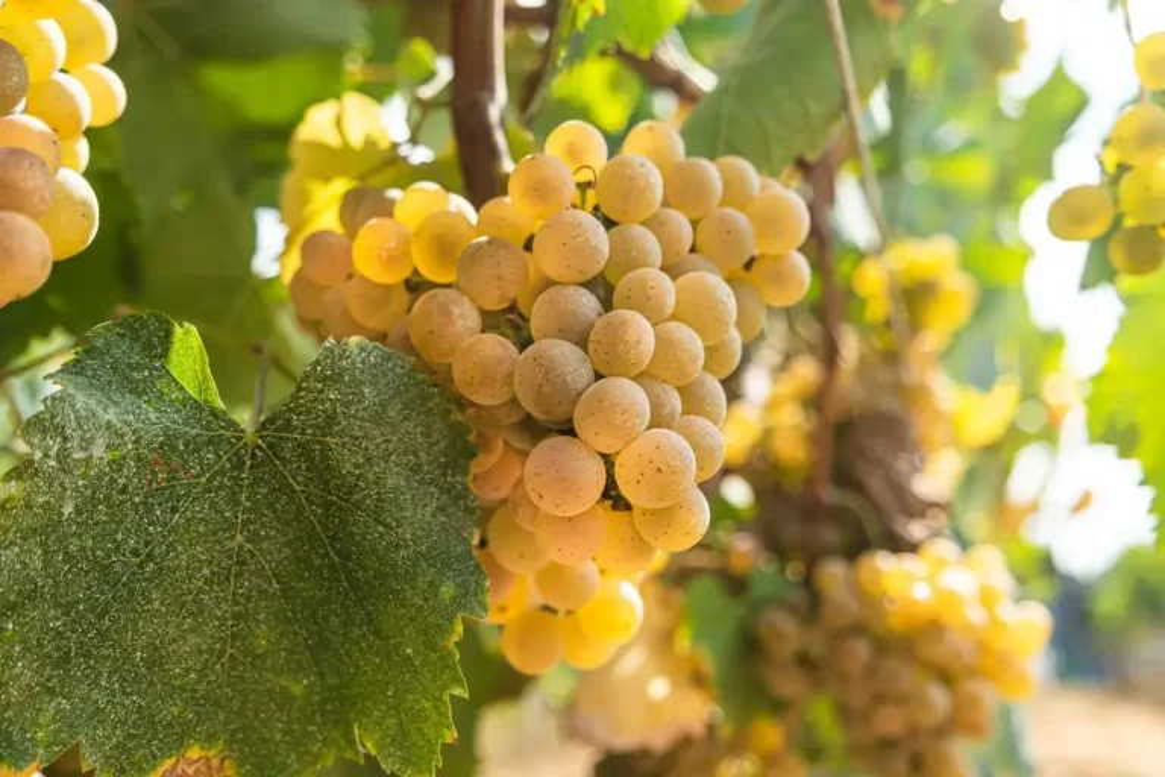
Tip to tip, the ripe grape at [70, 216] measures about 0.6 in.
The breadth of the small grape at [565, 475] is about 0.6 in.
The estimated width of the grape bunch at [572, 354] is 3.7 in.
